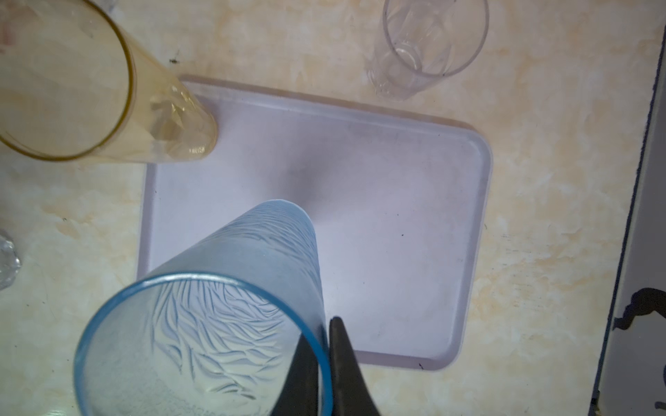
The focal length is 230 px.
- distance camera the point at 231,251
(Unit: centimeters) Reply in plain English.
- From the lens, the point at 231,251 is about 8.7 centimeters away.
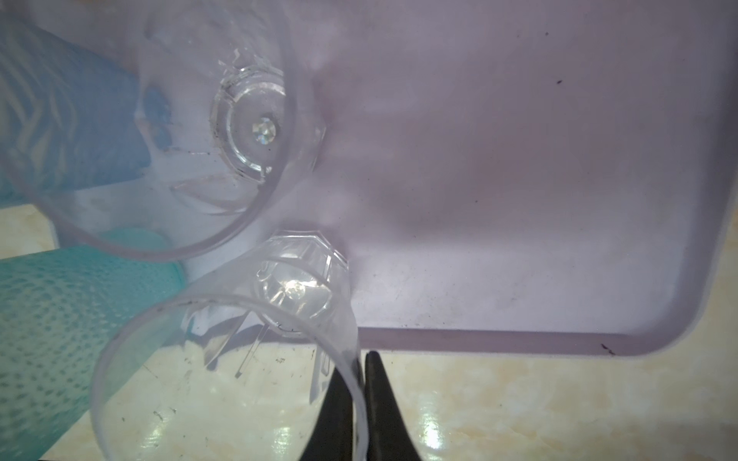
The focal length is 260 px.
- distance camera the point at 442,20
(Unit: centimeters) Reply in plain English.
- From the lens, the point at 442,20 is about 13.2 centimeters away.
